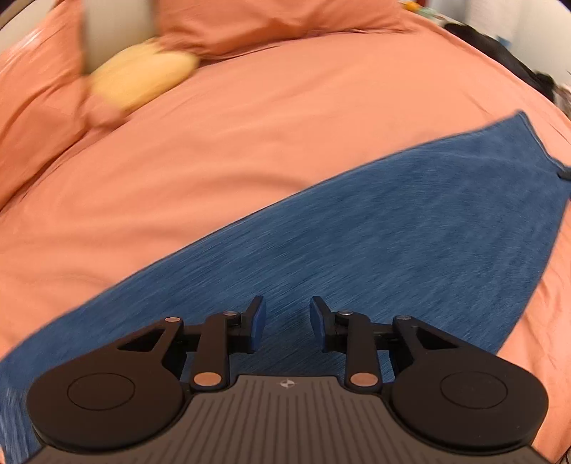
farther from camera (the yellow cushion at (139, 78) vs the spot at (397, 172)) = the yellow cushion at (139, 78)
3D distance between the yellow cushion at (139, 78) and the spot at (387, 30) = 0.707 meters
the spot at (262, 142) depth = 0.307 meters
